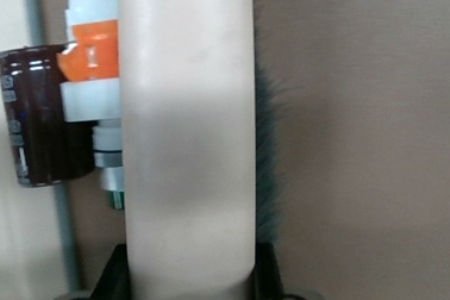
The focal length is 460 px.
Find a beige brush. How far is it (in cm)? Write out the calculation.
Pixel: (186, 98)
Opposite edges: (124, 157), (255, 153)
Apparent size = √((255 − 124)² + (157 − 153)²) = 131 px
Actual size ≈ 3.7 cm
Depth = focal length × actual size ÷ apparent size = 460 × 3.7 ÷ 131 = 13.0 cm
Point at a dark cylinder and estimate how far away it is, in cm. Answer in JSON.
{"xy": [44, 116], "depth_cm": 15.5}
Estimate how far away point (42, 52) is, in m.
0.152
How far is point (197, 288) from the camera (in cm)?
12.6
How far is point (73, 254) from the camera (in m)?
0.199
